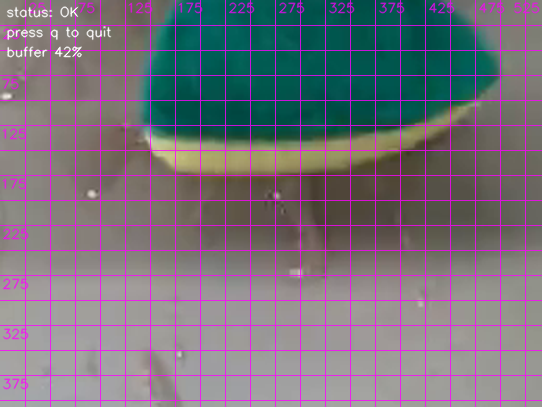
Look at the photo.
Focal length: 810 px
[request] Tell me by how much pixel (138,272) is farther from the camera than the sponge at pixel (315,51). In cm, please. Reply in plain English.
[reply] Measured from the camera, pixel (138,272) sits behind the sponge at pixel (315,51) by 3.4 centimeters.
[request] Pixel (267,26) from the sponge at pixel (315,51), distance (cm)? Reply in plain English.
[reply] The sponge at pixel (315,51) lies at a distance from pixel (267,26) of about 0.9 centimeters.
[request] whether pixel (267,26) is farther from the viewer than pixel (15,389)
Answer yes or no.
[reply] No.
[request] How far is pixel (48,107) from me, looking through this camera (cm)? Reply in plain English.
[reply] Measured from the camera, pixel (48,107) is 16.8 centimeters away.
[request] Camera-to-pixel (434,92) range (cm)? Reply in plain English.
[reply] The z-distance from the camera to pixel (434,92) is 13.2 centimeters.
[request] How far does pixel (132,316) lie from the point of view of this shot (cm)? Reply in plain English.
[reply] The z-distance from the camera to pixel (132,316) is 16.0 centimeters.
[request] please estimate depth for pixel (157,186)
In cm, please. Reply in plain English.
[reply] Pixel (157,186) is at a depth of 16.5 centimeters.
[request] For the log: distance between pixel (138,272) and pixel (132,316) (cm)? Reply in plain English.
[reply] The actual distance between pixel (138,272) and pixel (132,316) is close to 0.9 centimeters.
